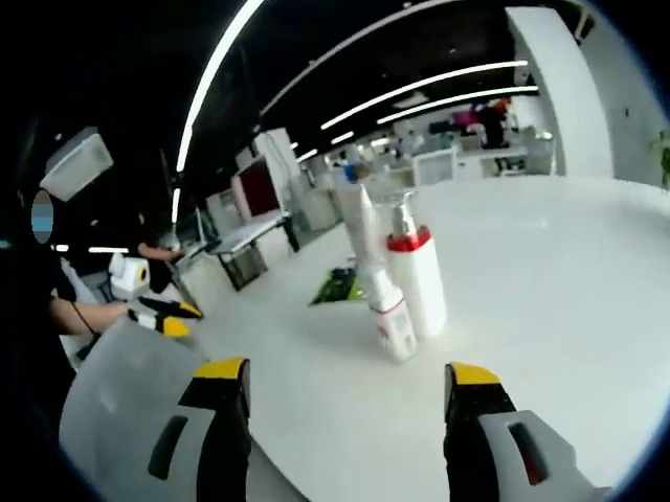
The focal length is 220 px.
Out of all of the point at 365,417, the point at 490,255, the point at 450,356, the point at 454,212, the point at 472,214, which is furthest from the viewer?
the point at 454,212

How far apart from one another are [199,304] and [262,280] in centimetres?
145.3

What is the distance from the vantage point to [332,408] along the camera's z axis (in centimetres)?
19.8

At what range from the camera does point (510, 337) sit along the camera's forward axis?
7.34 inches

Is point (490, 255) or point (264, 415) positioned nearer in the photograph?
point (264, 415)

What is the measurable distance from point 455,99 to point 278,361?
5.58 m

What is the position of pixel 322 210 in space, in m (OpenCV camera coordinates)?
(-0.457, -0.922, 3.872)

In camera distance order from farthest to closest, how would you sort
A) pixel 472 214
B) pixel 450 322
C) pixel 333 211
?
pixel 333 211
pixel 472 214
pixel 450 322

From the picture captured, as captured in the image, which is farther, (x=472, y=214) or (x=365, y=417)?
(x=472, y=214)

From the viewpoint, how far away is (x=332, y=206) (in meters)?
3.77

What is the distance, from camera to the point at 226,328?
0.43m

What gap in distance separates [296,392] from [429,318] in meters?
0.18

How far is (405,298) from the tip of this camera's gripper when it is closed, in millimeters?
101

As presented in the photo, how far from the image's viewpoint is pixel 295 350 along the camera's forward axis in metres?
0.30

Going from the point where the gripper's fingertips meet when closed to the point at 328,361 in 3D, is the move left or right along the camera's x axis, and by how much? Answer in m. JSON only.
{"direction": "left", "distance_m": 0.038}

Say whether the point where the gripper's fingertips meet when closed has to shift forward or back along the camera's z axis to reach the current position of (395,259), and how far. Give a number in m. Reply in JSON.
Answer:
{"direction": "forward", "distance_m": 0.077}

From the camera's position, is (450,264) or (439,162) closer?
(450,264)

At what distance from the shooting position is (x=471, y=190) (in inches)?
28.67

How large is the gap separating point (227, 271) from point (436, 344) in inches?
71.09

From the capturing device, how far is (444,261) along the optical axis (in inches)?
14.81

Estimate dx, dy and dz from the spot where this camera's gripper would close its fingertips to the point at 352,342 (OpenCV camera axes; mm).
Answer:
(-6, 52, 156)

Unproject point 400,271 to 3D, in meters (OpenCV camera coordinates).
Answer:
(0.049, 0.009, 0.205)

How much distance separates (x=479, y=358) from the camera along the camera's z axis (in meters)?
0.18

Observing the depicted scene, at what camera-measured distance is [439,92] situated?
11.743ft

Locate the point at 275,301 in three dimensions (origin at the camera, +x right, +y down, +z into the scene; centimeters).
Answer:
(-16.4, 8.9, 47.6)

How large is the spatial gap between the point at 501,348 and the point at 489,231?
31.3 centimetres

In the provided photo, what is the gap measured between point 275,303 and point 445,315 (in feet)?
1.15
